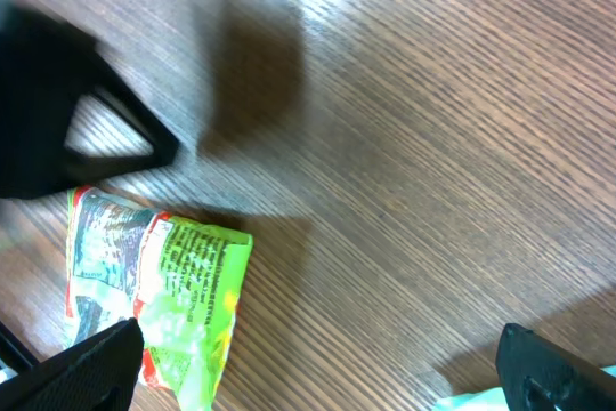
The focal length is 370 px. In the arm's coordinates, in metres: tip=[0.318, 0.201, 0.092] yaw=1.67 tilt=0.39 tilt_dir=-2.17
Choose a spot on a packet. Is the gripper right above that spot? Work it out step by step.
Packet: at (156, 264)
Spot straight below the gripper: (380, 237)
Error right in the image ≈ -0.114 m
Error up in the image ≈ -0.016 m
Image right, in the arm's axes = (cos(yaw), sin(yaw)) = (cos(1.67), sin(1.67)) = (-0.099, 0.995)
Image up, in the arm's axes = (-sin(yaw), cos(yaw)) = (-0.995, -0.099)
Move = error right · image right + error up · image up = -0.114 · (-0.099, 0.995) + (-0.016) · (-0.995, -0.099) = (0.027, -0.112) m
New position = tip + move = (0.318, 0.201) + (0.027, -0.112) = (0.345, 0.089) m
Distance to move = √(0.027² + (-0.112)²) = 0.115 m
Lined up (within 0.02 m)? 0.115 ≥ 0.02, so no
